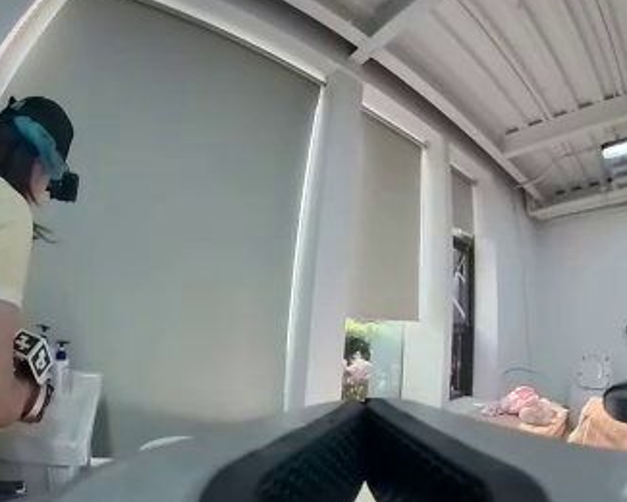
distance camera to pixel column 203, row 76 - 1.36 m.
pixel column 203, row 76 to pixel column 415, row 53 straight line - 1.40 m.
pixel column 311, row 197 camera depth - 1.53 m.
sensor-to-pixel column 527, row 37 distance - 1.35 m.
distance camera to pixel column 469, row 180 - 2.65 m.
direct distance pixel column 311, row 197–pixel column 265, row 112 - 0.54 m.
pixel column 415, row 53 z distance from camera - 1.74 m.
